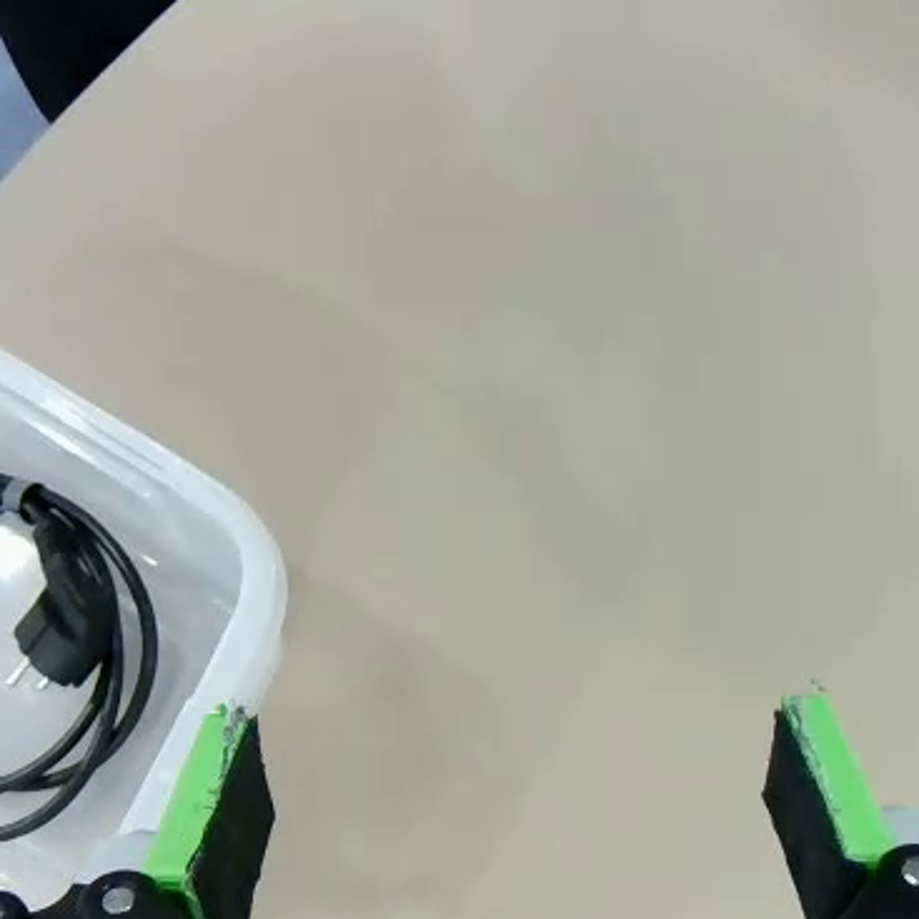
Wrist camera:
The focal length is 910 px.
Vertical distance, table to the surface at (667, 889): 0.000 metres.
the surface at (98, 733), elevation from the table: 0.029 metres.
